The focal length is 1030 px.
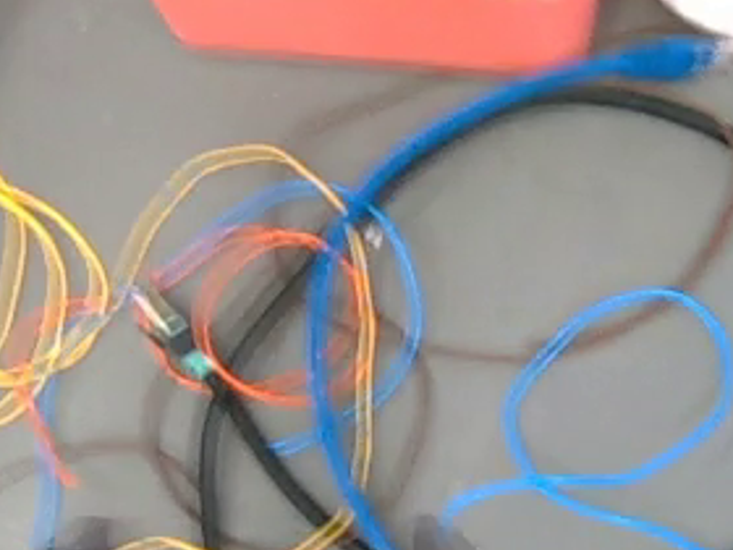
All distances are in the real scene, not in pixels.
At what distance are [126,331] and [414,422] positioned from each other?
4.97 inches

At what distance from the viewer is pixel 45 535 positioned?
0.39 meters

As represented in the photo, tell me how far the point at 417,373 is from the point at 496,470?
48 millimetres

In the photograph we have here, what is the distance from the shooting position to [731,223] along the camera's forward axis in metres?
0.40

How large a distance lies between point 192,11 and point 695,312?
9.14 inches

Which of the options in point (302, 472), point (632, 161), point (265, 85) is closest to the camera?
point (302, 472)

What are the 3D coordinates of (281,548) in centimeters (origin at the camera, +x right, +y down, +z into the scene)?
(-3.2, 10.3, 37.6)

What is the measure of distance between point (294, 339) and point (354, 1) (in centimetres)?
13.0

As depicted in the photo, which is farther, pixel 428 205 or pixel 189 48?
pixel 189 48

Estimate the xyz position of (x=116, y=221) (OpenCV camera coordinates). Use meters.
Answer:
(-0.107, -0.022, 0.439)

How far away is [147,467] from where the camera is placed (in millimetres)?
397

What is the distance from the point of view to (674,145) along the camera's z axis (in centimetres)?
41.1

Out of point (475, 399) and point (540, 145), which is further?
point (540, 145)

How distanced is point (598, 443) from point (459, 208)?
108 millimetres

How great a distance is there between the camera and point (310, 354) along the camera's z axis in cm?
39.7

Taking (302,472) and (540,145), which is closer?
(302,472)

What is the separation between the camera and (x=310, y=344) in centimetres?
39.8

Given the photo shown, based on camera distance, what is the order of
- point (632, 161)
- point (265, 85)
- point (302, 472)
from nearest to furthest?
1. point (302, 472)
2. point (632, 161)
3. point (265, 85)

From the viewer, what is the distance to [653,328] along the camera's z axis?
38.6cm

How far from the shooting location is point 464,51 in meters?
0.42

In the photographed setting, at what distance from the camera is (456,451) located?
1.248ft

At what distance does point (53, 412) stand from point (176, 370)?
0.06 meters

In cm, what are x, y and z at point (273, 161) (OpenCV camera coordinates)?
(-4.0, -4.7, 43.7)
